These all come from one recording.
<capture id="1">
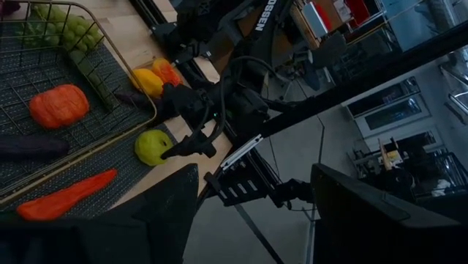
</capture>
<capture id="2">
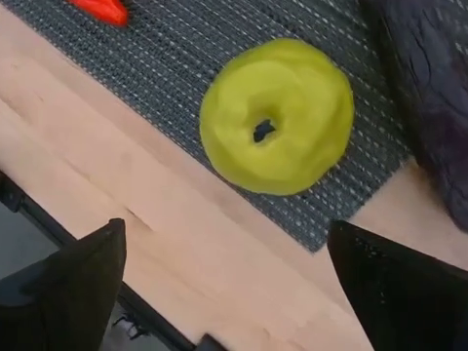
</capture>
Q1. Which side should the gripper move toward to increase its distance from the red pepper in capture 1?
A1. right

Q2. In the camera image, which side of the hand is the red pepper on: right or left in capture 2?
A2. left

